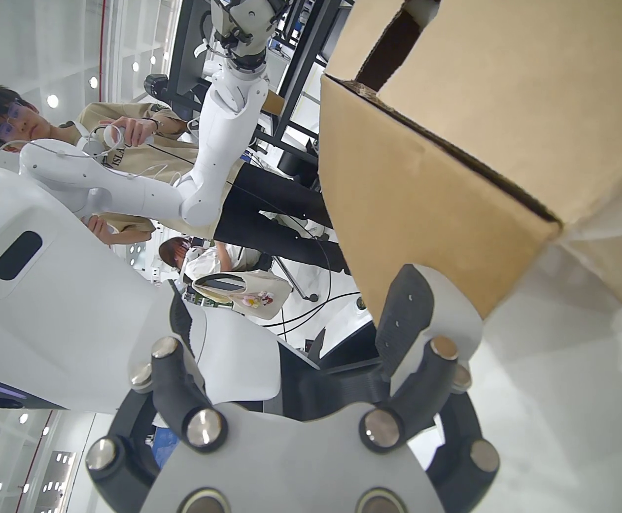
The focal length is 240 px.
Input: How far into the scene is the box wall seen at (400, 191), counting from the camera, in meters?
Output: 0.116
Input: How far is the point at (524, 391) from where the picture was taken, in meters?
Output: 0.167
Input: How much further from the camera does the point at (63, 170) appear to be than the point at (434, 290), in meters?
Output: 0.291
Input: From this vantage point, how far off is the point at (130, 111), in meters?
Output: 0.768
